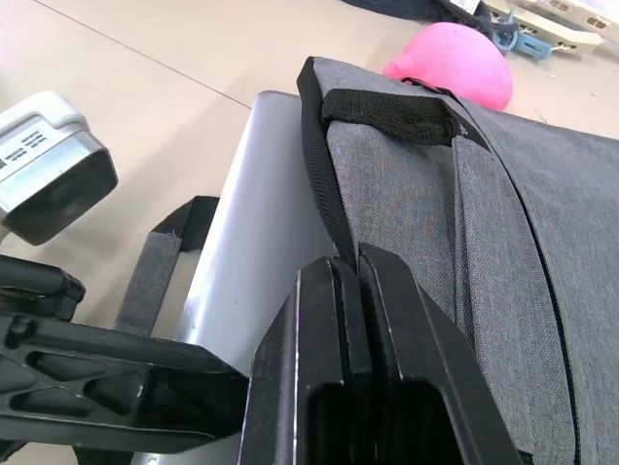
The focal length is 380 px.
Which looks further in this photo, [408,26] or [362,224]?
[408,26]

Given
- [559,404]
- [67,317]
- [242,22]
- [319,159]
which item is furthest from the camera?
[242,22]

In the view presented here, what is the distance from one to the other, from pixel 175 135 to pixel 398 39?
10.51 inches

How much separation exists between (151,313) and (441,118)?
16.9 cm

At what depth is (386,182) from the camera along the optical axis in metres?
0.118

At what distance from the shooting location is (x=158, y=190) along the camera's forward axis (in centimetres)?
24.7

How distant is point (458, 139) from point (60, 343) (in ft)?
0.432

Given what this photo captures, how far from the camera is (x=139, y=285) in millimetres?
210

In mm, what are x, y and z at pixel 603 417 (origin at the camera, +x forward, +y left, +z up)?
(93, -72, -46)

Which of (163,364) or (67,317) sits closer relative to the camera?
(163,364)

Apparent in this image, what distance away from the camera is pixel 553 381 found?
94 mm

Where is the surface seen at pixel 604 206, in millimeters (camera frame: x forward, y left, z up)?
(159, -124, 11)

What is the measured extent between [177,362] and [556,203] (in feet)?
0.460

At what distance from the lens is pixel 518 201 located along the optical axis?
0.125 metres

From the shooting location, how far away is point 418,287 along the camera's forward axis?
0.072 meters

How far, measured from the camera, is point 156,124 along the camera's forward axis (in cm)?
27.8

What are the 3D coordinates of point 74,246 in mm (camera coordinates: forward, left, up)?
(216, 134, -8)

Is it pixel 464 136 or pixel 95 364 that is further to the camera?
pixel 464 136

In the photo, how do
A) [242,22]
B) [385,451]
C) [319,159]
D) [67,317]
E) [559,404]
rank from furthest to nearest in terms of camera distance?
[242,22] > [67,317] > [319,159] > [559,404] > [385,451]

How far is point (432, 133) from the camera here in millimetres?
134

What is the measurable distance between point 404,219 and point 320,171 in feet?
0.094

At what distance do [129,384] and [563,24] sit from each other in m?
0.557

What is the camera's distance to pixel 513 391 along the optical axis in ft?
0.288
